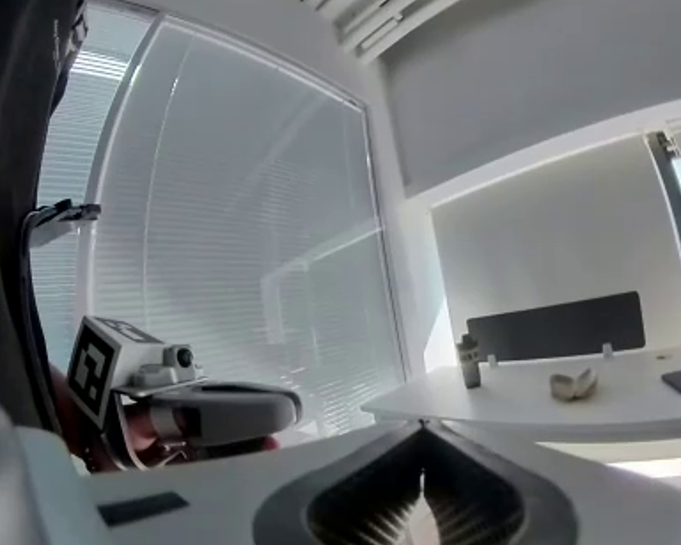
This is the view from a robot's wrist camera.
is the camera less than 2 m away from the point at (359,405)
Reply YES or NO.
YES.
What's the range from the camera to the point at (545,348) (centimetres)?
Depth: 87.6 cm.
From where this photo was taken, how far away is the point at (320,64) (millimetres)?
It's roughly 1383 mm from the lens.
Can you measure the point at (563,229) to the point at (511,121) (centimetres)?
I'd say 62.3 cm.
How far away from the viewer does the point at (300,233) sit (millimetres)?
I'd say 1125 mm.
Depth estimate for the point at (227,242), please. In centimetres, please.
It's roughly 95.9 cm from the lens.
